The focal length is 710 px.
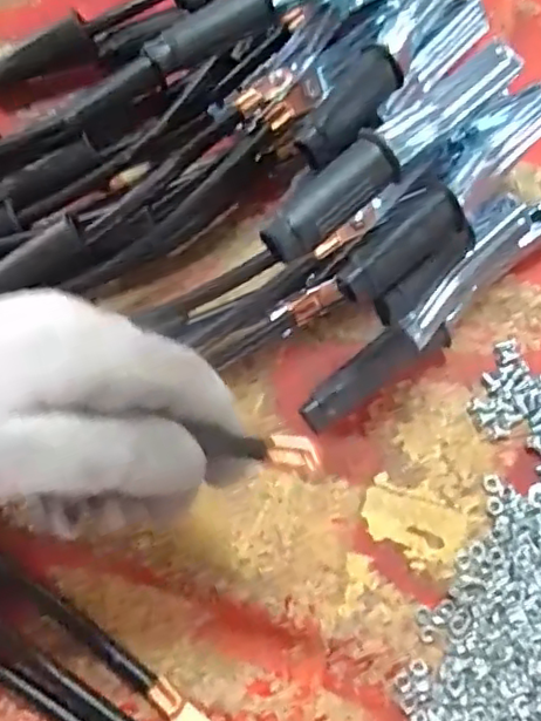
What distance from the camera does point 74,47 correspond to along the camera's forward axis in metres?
0.430

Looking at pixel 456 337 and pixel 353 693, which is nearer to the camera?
pixel 353 693

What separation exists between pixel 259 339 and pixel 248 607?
0.432 feet

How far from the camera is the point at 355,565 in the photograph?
0.344 m

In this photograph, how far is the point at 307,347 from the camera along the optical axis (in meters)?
0.377

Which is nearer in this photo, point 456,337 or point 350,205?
point 350,205

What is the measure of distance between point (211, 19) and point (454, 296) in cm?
17.1

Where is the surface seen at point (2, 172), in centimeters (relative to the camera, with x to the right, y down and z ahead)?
(-14.6, -10.4, 40.9)

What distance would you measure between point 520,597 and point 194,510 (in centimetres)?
16.0

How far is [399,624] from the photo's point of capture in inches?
13.15

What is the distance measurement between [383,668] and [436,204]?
0.697 feet

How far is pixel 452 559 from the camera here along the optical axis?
0.339 metres

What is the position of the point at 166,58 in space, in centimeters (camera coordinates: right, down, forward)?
(-4.6, -13.9, 33.1)

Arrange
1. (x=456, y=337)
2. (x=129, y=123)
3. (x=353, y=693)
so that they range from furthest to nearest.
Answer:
(x=129, y=123) > (x=456, y=337) > (x=353, y=693)

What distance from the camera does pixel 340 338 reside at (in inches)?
14.88

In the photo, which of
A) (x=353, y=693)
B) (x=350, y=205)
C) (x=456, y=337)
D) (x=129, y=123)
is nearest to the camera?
(x=350, y=205)

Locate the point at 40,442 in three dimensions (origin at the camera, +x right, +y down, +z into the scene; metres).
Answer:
(-0.070, 0.025, 0.227)

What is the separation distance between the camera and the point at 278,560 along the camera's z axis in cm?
34.8

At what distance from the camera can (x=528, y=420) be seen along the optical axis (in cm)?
35.1

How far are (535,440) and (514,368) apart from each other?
0.125 feet

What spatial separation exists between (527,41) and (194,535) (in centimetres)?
34.9

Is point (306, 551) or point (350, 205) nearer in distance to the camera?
point (350, 205)

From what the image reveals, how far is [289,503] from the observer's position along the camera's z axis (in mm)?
356
